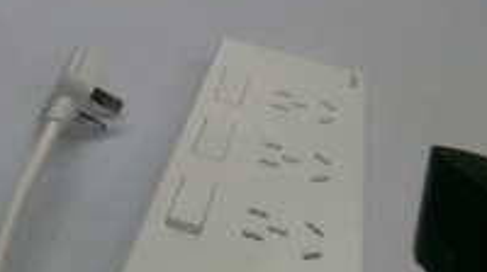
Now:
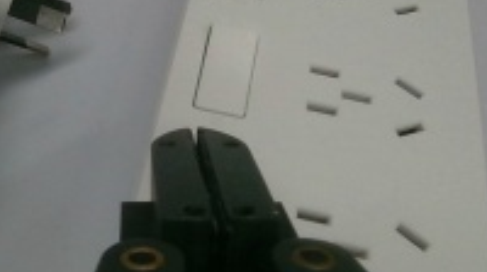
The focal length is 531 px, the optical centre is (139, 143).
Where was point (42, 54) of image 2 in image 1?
[103, 128]
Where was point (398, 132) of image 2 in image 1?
[312, 179]
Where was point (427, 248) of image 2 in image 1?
[322, 235]
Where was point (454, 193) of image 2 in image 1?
[341, 211]
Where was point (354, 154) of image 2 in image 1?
[285, 186]
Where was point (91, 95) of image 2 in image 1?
[130, 154]
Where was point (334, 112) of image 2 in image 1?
[276, 165]
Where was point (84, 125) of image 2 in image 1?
[124, 168]
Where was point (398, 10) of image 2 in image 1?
[320, 120]
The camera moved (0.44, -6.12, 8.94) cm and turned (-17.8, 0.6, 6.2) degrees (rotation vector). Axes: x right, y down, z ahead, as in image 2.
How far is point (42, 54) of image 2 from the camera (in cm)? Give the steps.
In image 1: (103, 128)
Lens distortion: small
With the camera's turn undone = (103, 128) rotated by (17.8, -0.6, -6.2) degrees = (84, -39)
Parallax in y = -39 - 54 = -93 px
Pixels from centre = -39 - 143 = -182 px
Depth = (focal length * move down - pixels from centre * move ahead) / parallax = (531 * (-6.12) - (-182) * 8.94) / (-93) = (-3249.72 - (-1627.08)) / (-93) = -1622.64 / (-93) = 17.4 cm
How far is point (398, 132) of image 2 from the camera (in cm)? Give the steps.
In image 1: (312, 179)
Lens distortion: small
With the camera's turn undone = (312, 179) rotated by (17.8, -0.6, -6.2) degrees = (305, -8)
Parallax in y = -8 - 132 = -140 px
Pixels from centre = -8 - 143 = -151 px
Depth = (focal length * move down - pixels from centre * move ahead) / parallax = (531 * (-6.12) - (-151) * 8.94) / (-140) = (-3249.72 - (-1349.94)) / (-140) = -1899.78 / (-140) = 13.6 cm
